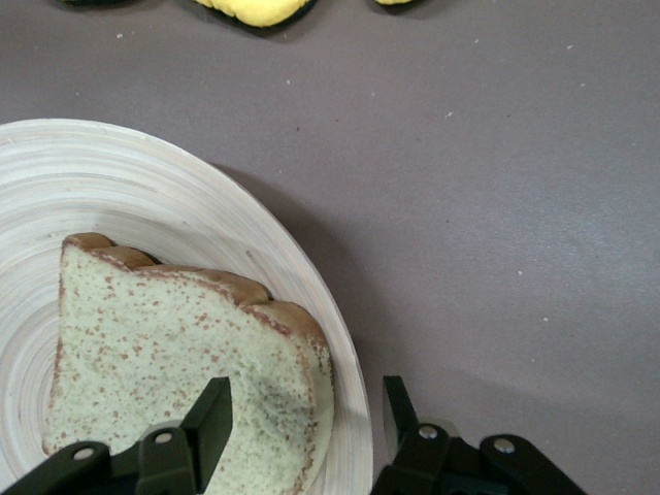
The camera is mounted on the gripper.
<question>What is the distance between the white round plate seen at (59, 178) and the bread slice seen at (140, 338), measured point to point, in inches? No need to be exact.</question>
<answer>3 inches</answer>
